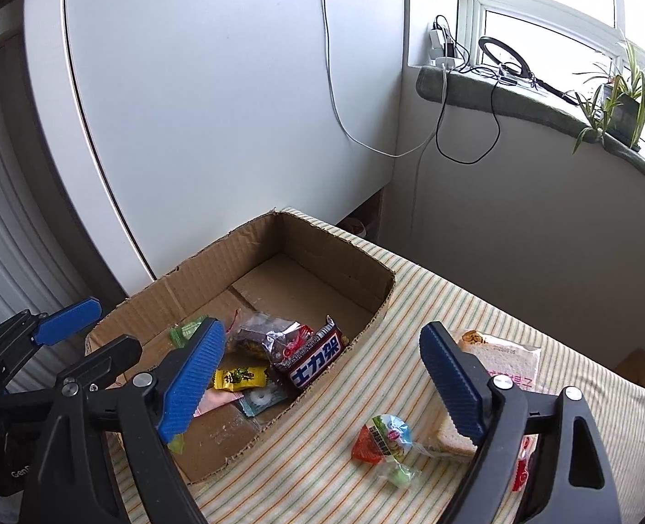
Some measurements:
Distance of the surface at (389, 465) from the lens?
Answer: 169 mm
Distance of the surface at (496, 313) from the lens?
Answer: 275 mm
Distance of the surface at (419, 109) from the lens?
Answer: 549 mm
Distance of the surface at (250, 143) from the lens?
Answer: 327 mm
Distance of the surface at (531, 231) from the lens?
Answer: 514 mm
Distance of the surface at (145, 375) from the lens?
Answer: 70 mm
